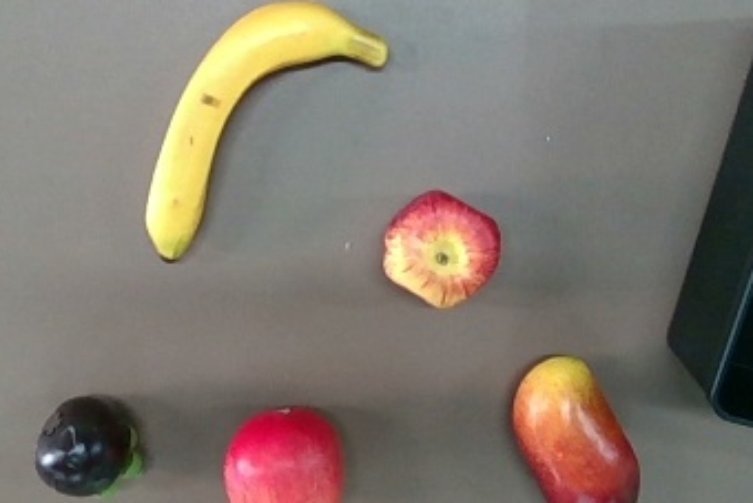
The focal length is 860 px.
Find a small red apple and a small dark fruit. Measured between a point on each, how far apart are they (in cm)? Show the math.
Small red apple: pixel (441, 242), depth ≈ 49.0 cm
Small dark fruit: pixel (87, 442), depth ≈ 52.7 cm
Offset across the image ≈ 24.5 cm
Depth offset = 52.7 - 49.0 = 3.7 cm
Distance = √(offset across the image² + depth offset²) = √(24.5² + 3.7²) = 24.8 cm
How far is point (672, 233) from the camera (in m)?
0.55
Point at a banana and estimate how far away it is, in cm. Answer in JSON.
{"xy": [280, 36], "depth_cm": 50.2}
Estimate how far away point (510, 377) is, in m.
0.57
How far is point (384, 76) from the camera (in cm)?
53.8
